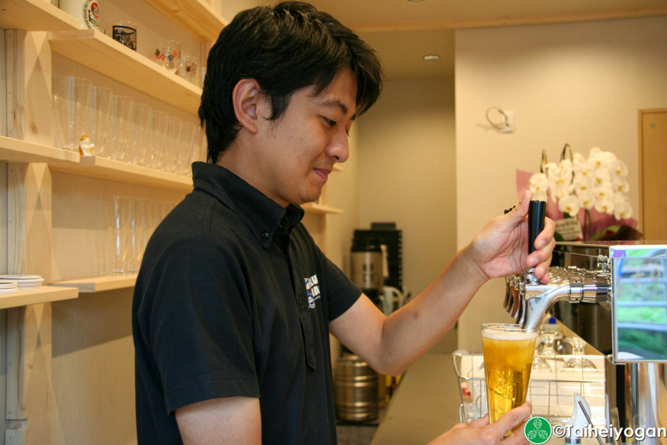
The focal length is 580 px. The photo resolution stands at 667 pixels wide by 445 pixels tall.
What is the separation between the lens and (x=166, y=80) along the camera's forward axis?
1.81m

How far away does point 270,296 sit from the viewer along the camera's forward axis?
0.90 m

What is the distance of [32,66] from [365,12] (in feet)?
9.69

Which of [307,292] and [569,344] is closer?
[307,292]

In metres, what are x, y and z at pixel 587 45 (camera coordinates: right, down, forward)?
(1.75, -1.22, 4.00)

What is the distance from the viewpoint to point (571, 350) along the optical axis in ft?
6.29

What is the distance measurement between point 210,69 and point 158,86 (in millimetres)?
915

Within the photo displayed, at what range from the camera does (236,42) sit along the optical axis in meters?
1.01

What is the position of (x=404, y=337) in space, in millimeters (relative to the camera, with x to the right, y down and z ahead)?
(155, 251, 1264)

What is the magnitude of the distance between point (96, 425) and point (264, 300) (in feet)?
3.66

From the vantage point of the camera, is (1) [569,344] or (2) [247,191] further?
(1) [569,344]

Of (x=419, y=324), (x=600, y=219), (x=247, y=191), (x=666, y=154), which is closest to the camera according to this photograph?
(x=247, y=191)

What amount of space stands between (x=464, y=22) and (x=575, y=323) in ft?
10.4

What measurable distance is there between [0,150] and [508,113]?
3.54m

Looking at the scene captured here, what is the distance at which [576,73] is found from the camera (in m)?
4.02

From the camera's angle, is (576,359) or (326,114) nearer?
(326,114)

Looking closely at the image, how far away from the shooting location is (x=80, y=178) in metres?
1.64

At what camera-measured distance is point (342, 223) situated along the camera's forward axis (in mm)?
5250

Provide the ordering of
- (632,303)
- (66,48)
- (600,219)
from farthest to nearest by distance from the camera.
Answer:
(600,219) > (66,48) > (632,303)

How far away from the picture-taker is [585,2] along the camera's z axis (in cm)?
375

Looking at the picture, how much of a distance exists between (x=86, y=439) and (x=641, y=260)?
153cm

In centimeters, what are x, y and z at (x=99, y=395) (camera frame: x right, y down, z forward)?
(-70, 52, 173)

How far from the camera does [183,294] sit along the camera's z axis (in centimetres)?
76
